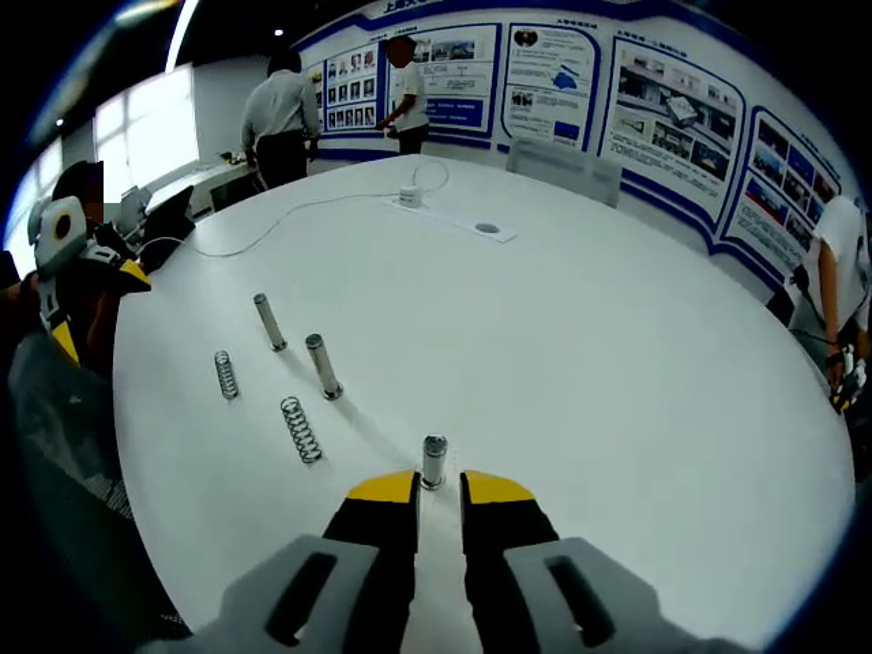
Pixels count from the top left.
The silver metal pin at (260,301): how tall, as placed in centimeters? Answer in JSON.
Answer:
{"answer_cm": 5.6}
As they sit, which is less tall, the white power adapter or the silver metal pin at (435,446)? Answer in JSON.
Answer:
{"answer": "white power adapter"}
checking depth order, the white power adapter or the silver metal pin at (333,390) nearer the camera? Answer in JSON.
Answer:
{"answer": "silver metal pin"}
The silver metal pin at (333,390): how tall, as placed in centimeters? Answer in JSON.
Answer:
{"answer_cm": 5.8}
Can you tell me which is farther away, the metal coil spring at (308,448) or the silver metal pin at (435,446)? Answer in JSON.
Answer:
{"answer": "metal coil spring"}
